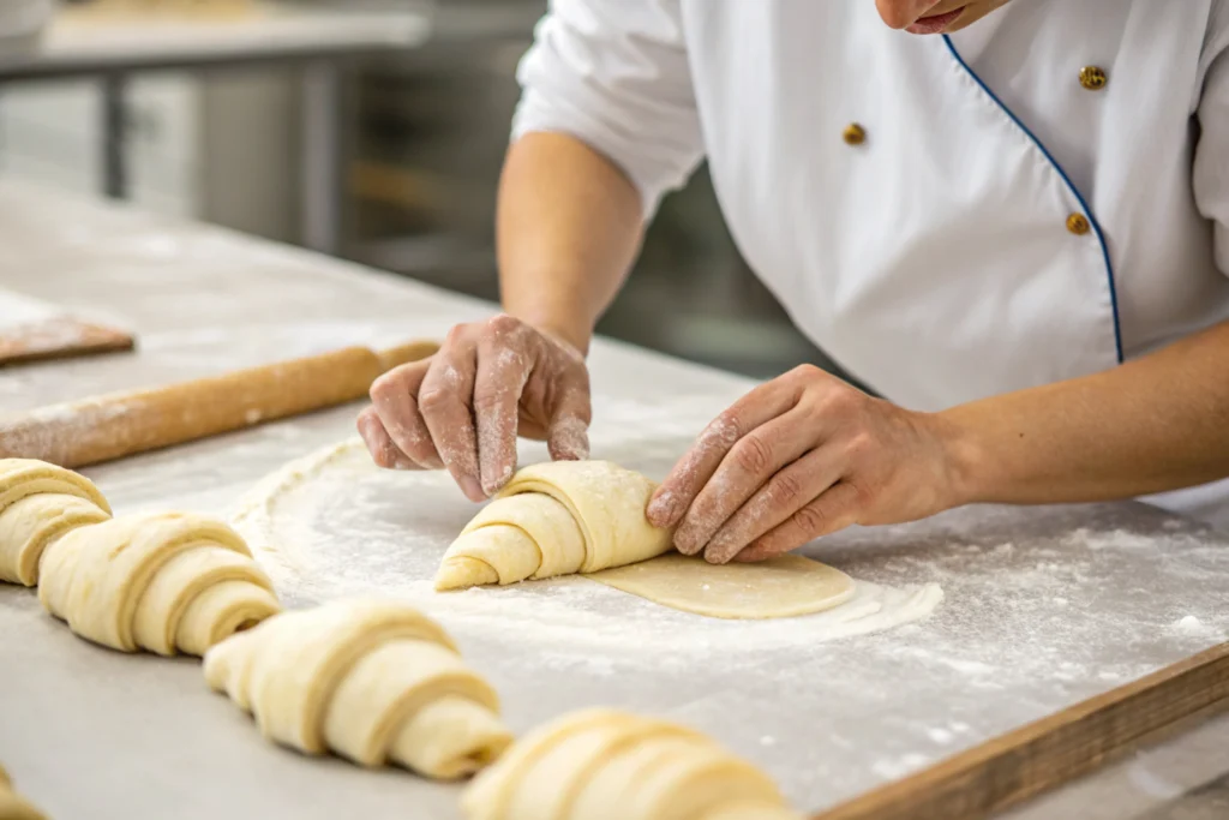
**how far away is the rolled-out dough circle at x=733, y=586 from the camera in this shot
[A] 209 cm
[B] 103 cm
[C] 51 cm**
[B] 103 cm

